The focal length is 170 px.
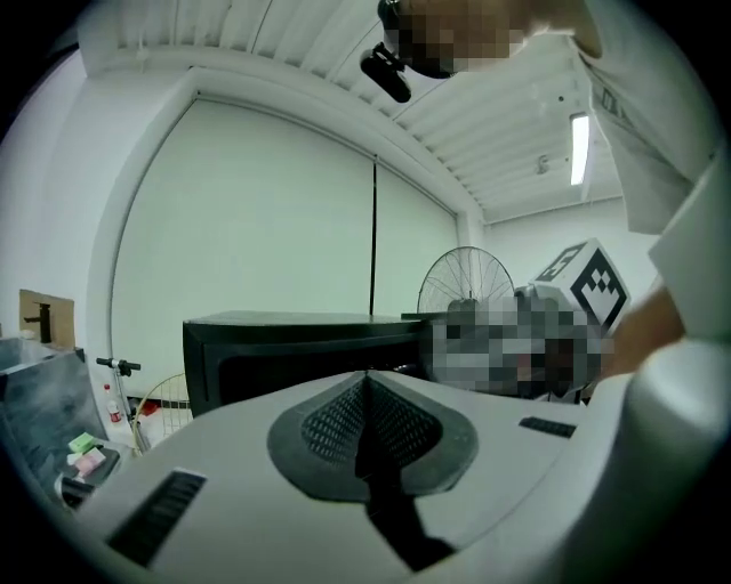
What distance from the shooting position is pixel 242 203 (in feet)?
2.639

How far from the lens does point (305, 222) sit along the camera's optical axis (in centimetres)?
102.9

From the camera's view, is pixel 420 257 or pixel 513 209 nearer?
pixel 420 257

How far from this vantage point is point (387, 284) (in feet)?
4.606

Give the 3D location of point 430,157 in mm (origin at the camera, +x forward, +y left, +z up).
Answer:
(1524, -683, 1457)

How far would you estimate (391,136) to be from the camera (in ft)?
4.035

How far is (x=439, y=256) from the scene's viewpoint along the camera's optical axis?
74.62 inches

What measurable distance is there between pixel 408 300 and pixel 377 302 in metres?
0.358

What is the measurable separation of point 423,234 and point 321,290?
4.114 feet

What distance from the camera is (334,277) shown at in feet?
3.734

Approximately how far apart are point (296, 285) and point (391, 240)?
0.884 meters

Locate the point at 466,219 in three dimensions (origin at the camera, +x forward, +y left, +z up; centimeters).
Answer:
(213.4, -140.9, 103.3)

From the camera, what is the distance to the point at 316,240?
1074mm

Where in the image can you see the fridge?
(286, 354)

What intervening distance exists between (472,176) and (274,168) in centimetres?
218.7

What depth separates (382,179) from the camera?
1424mm

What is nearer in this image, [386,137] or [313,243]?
[313,243]
